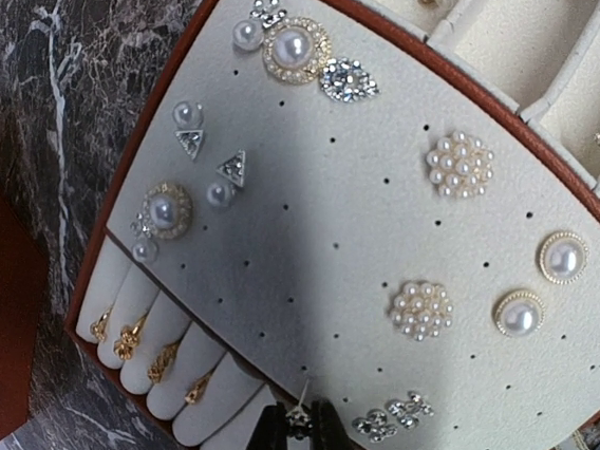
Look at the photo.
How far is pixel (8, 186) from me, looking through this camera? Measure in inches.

6 inches

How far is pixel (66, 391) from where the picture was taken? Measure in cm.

19 centimetres

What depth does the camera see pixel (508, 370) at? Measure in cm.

7 centimetres

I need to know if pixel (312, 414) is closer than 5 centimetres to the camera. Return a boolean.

False

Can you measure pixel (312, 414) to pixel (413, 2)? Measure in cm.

11 centimetres

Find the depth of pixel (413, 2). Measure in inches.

3 inches

